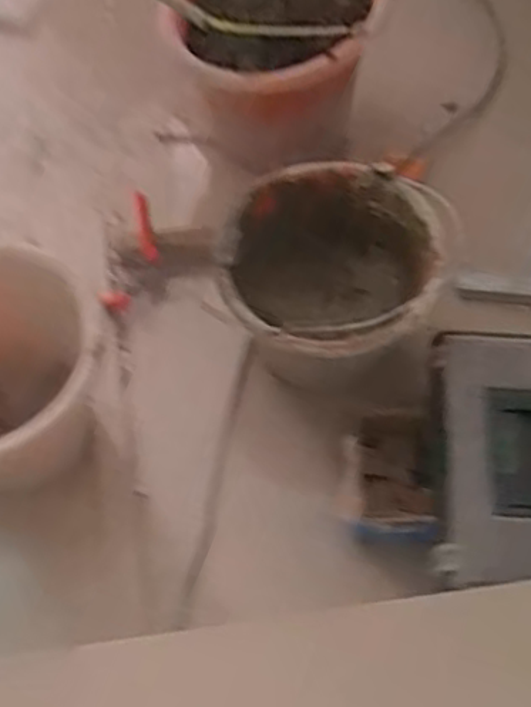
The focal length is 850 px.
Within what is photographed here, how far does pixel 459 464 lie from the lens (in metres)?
0.806

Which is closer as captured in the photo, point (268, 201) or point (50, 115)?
point (268, 201)

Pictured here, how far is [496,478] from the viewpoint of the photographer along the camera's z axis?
78.1cm

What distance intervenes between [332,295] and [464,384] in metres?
0.183

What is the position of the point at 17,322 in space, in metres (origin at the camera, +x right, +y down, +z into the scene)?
(-0.265, -0.033, 0.923)

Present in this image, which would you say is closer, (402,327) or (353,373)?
(402,327)

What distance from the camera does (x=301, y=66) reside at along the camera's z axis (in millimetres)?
979

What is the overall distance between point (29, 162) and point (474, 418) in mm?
716

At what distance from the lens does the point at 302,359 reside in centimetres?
92.1

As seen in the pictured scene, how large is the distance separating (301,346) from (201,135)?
1.580ft

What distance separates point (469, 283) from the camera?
3.406 ft

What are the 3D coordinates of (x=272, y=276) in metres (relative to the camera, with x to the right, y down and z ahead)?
(0.008, -0.087, 0.978)

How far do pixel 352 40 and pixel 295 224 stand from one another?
0.705 feet

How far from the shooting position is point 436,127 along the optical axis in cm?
119.8

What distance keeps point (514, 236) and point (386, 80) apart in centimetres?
44.7

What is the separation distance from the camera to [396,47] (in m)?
1.141

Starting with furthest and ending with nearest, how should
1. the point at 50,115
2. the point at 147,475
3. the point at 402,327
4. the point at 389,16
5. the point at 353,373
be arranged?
the point at 50,115 → the point at 389,16 → the point at 147,475 → the point at 353,373 → the point at 402,327

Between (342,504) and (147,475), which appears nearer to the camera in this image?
(342,504)

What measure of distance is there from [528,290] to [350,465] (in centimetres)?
33.8

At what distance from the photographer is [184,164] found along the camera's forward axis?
1.186 meters

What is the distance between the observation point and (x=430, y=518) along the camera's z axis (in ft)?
2.648

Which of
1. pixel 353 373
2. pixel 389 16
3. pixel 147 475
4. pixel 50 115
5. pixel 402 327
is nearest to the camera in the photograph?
pixel 402 327

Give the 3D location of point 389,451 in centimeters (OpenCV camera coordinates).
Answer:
(13.4, 10.7, 91.1)
